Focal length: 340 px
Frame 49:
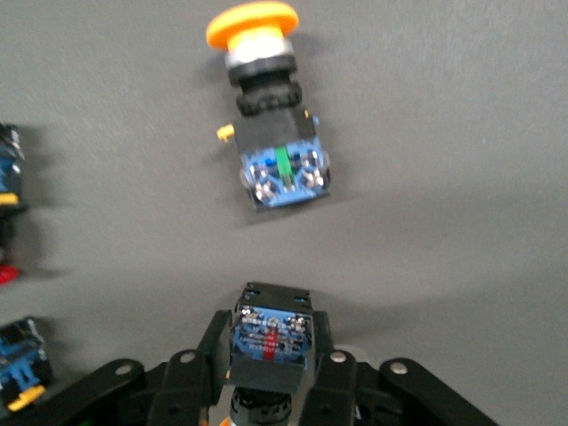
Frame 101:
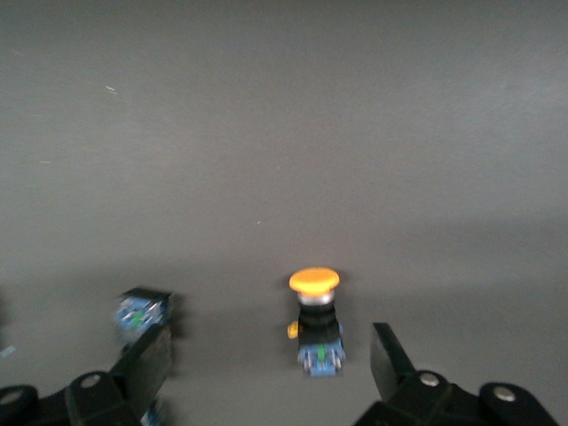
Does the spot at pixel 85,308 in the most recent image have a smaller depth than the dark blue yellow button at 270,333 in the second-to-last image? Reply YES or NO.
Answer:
NO
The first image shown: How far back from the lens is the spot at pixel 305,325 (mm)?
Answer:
144 mm
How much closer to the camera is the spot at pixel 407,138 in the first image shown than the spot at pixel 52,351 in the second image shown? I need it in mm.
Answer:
146 mm
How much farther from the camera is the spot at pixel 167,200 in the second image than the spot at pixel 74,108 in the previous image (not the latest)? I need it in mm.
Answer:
126 mm
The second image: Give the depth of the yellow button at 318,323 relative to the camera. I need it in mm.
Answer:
264 mm
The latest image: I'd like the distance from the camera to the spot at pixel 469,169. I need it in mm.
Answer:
273 mm
